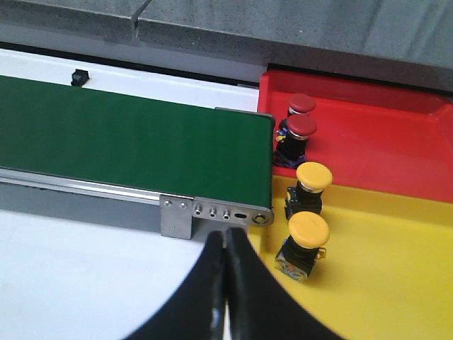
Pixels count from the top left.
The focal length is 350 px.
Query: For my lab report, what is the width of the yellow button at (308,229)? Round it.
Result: Approx. 4 cm.
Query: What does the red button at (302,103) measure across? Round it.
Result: Approx. 4 cm.
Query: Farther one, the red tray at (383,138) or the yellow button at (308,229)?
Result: The red tray.
